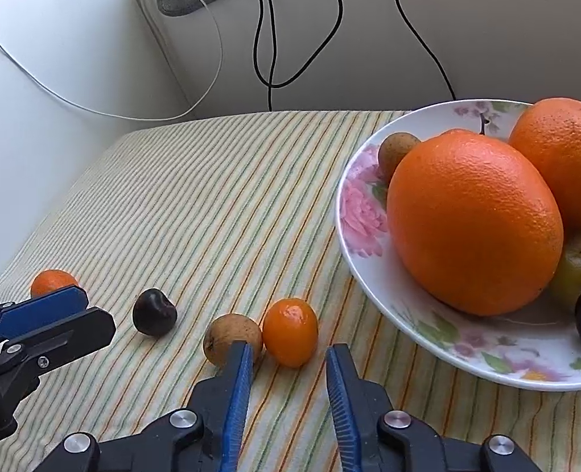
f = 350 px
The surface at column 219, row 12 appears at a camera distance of 39.4 cm.
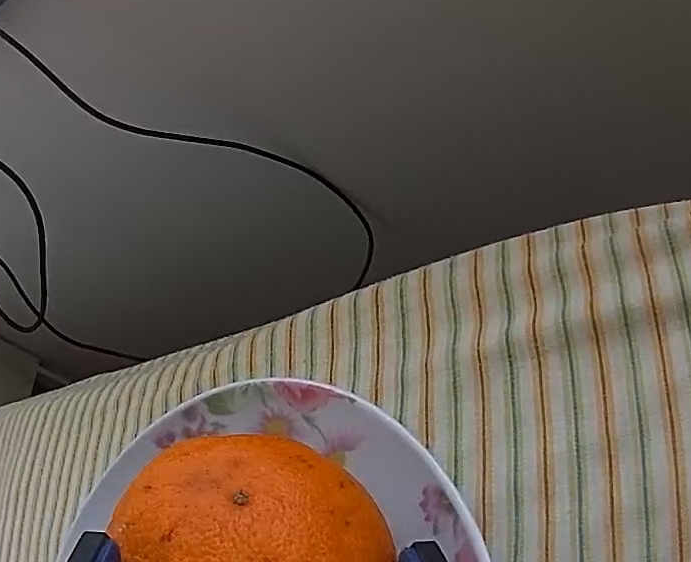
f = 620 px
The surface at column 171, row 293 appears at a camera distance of 48.4 cm.
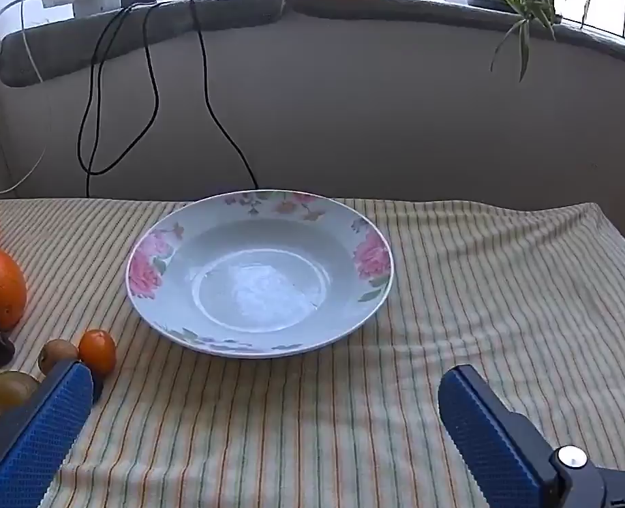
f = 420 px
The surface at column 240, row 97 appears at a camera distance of 48.3 cm.
